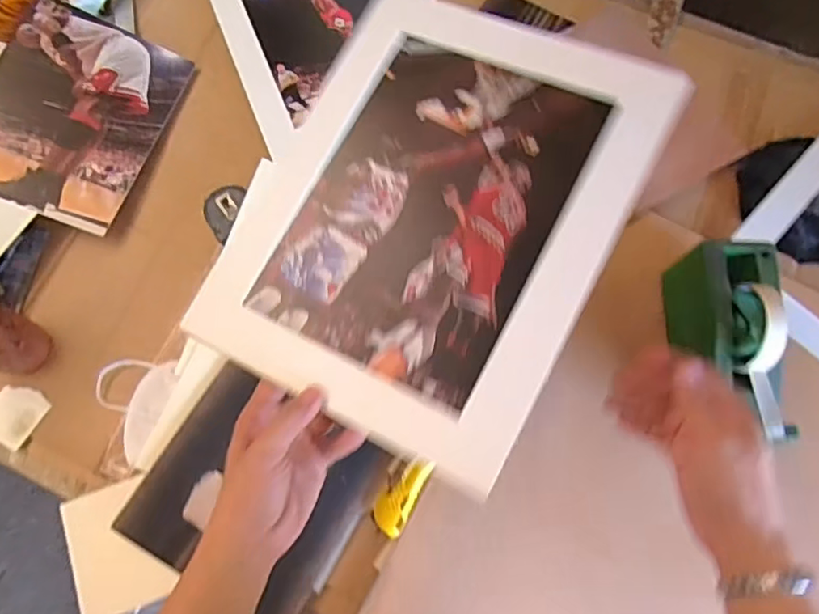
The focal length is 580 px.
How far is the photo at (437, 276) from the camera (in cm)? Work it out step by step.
Edges: (534, 27), (338, 420)
Physical size ≈ 33.4 cm
Size in the image = sqrt((534 - 338)^2 + (420 - 27)^2) = 439 px
Depth = focal length * physical size / size in the image = 580 * 33.4 / 439 = 44.1 cm
